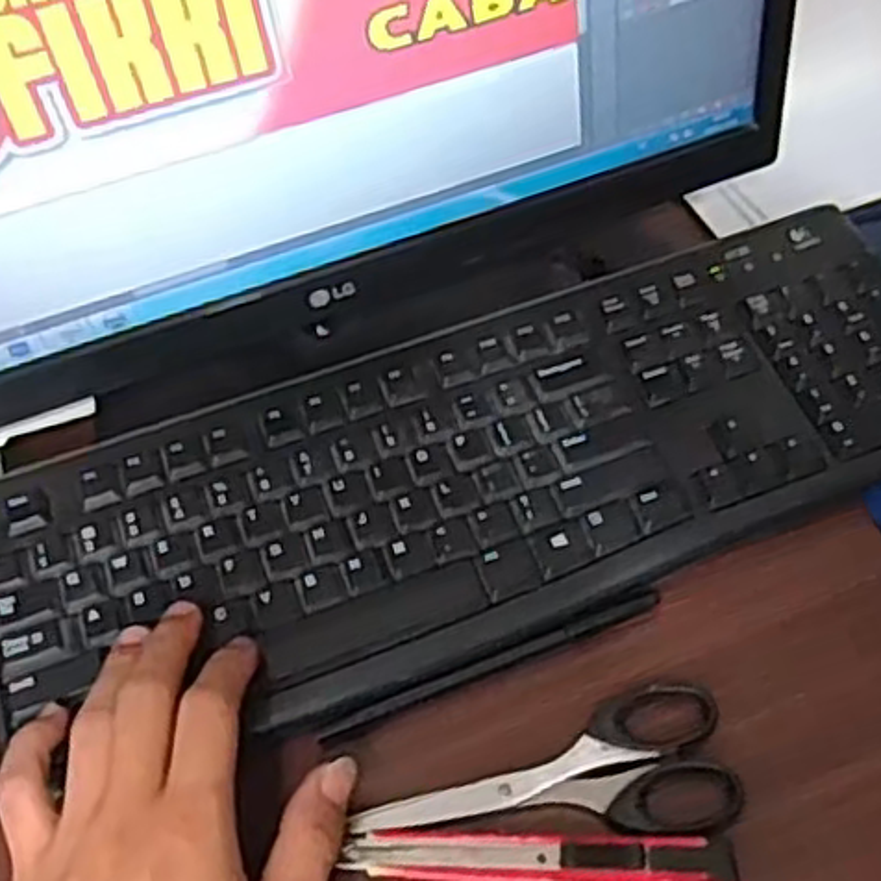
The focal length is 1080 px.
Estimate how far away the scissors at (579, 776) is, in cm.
40.3
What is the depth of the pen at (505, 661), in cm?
43.3
